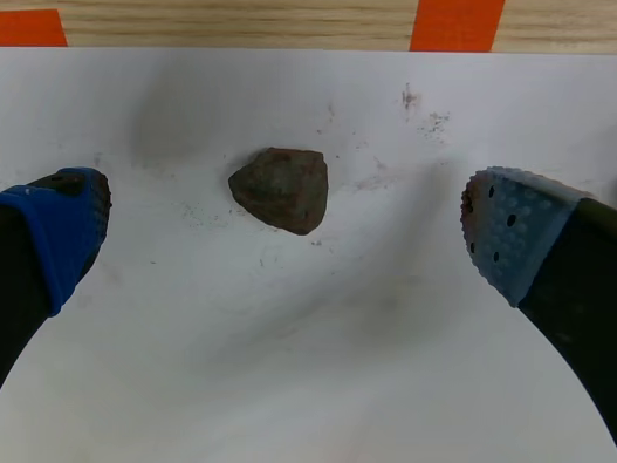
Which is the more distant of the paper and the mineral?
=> paper
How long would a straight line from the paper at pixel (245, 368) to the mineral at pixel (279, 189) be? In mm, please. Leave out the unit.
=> 89
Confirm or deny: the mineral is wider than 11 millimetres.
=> yes
